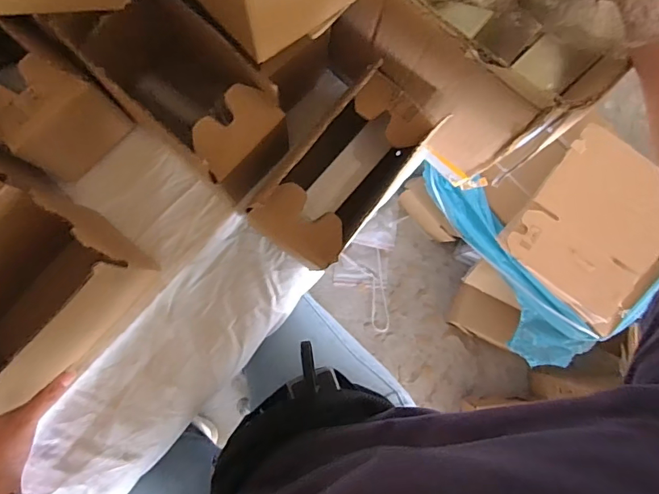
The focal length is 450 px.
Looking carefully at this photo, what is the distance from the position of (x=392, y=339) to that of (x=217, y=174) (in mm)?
839

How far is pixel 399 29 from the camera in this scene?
0.365 metres

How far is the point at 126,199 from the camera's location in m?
0.515

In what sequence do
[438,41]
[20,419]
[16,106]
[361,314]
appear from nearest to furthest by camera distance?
[438,41] → [16,106] → [20,419] → [361,314]

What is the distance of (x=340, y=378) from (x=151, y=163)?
1.061 ft

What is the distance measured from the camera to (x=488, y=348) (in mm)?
1135

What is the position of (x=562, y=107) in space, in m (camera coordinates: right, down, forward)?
(0.175, -0.105, 0.342)

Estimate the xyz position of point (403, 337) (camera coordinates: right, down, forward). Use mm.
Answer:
(187, 230, 1146)

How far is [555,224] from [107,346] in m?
0.671

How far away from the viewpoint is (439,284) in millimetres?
1169

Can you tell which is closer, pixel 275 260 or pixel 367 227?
pixel 275 260

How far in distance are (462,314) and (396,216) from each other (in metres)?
0.292

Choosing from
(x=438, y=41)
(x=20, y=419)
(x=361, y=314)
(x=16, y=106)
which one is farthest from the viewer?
(x=361, y=314)

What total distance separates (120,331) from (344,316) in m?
0.695

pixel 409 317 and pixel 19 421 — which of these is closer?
pixel 19 421

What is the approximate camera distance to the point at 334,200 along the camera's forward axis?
47.7 centimetres

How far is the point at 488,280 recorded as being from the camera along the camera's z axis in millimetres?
1024

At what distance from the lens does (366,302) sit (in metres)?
1.139

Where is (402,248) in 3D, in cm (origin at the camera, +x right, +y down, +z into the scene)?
(18.9, 0.4, 116.9)

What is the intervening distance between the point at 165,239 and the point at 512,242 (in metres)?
0.526

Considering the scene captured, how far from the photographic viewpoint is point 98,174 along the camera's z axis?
19.73 inches

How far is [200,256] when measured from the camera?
50.4 cm
